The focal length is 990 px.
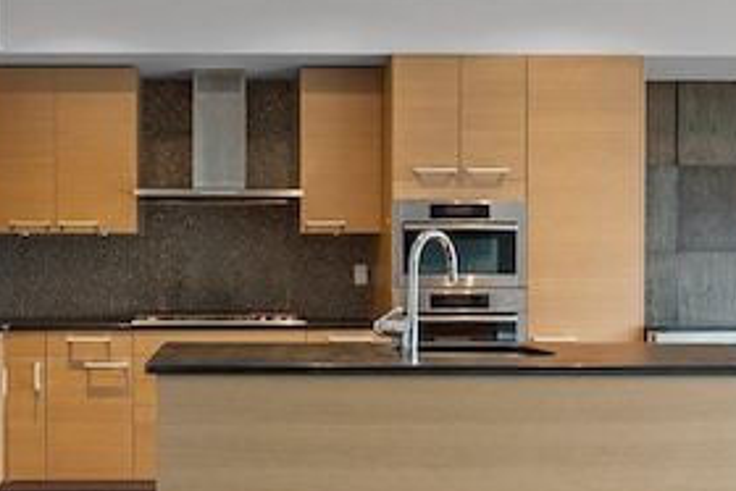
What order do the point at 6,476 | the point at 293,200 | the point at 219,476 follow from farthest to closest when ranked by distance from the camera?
the point at 293,200 → the point at 6,476 → the point at 219,476

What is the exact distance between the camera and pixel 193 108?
5.23 metres

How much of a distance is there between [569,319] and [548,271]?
0.26 metres

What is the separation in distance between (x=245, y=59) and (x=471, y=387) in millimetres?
2747

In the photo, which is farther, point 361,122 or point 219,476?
point 361,122

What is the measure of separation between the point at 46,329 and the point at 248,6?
1851 millimetres

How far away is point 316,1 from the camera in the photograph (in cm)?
483

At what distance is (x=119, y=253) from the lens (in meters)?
5.36

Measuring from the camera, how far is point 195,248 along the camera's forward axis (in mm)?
5427

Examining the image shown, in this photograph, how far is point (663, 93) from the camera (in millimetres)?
5719

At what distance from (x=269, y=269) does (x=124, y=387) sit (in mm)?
1132

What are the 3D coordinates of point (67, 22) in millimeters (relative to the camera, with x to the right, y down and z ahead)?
(-1445, -1074, 4641)

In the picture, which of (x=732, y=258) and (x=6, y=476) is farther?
(x=732, y=258)

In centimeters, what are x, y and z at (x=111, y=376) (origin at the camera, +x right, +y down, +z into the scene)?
(-127, 65, 473)

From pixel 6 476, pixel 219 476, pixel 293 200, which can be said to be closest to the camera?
pixel 219 476

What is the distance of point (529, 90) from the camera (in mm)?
4988

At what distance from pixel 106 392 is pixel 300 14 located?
2.07 m

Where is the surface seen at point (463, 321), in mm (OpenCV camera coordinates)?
(456, 380, 4976)

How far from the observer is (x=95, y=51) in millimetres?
4666

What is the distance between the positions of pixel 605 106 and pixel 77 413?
2.98 m

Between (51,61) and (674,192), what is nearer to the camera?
(51,61)

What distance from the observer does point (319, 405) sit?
8.60 ft

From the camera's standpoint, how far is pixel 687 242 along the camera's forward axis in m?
5.75
